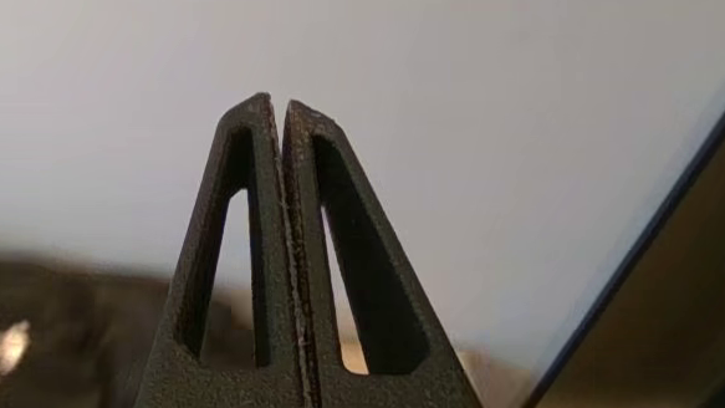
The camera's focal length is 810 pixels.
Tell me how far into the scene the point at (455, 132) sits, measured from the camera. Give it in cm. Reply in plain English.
Approximately 70.7 centimetres.
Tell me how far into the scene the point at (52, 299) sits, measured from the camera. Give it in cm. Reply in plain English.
Approximately 70.9 centimetres.
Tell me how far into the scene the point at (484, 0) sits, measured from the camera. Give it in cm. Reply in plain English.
Approximately 60.8 centimetres.
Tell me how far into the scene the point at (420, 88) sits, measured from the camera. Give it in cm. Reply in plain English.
Approximately 66.4 centimetres.
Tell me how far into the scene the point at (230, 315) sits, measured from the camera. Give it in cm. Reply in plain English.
Approximately 77.9 centimetres.
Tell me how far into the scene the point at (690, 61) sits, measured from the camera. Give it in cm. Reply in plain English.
Approximately 68.5 centimetres.
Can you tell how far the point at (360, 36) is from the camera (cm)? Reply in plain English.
It's about 61.6 centimetres away.
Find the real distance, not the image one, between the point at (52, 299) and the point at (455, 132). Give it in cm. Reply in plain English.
My estimate is 38.8 centimetres.
